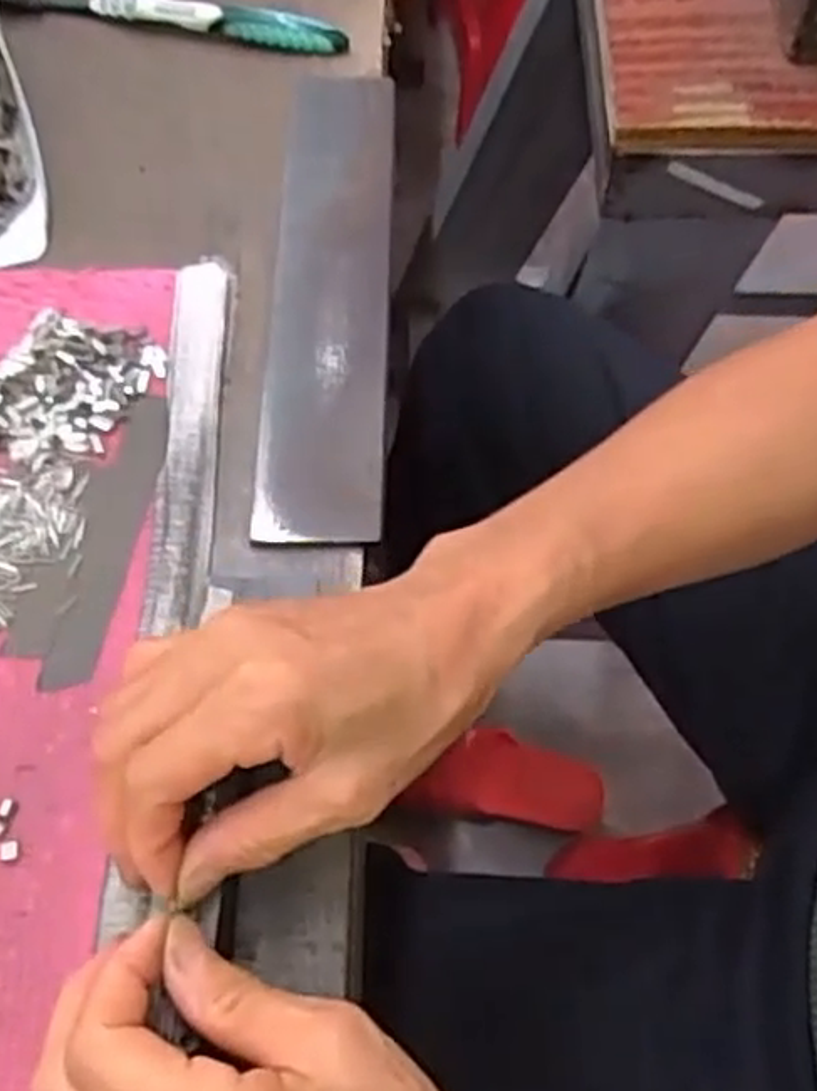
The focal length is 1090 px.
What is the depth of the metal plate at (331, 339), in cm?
46.4
